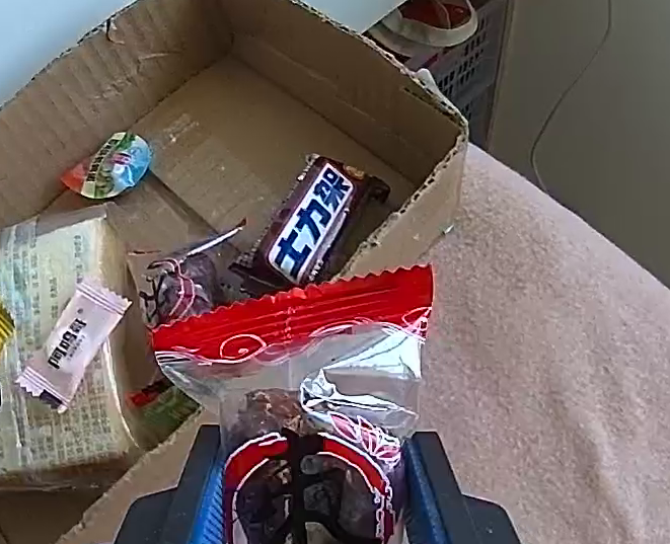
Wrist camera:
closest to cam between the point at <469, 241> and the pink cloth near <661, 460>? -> pink cloth near <661, 460>
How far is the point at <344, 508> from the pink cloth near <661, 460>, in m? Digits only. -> 0.180
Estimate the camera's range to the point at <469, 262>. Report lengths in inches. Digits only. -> 10.5
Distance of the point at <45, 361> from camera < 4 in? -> no
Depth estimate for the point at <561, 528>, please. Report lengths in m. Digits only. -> 0.215
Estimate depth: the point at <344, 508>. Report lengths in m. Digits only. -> 0.102
